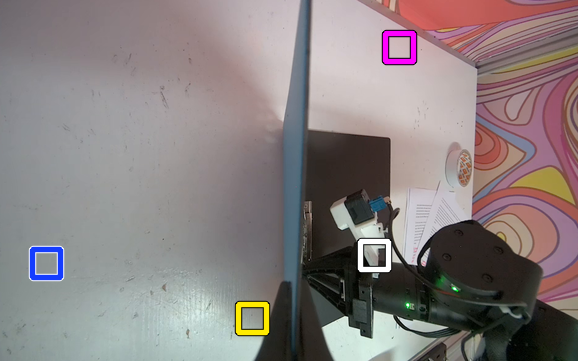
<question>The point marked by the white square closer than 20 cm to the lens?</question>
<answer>No</answer>
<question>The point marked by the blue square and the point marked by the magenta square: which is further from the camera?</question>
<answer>The point marked by the magenta square</answer>
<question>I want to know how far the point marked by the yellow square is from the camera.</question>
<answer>28.8 cm</answer>
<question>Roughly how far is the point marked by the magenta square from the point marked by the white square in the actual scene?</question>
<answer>40.5 cm</answer>
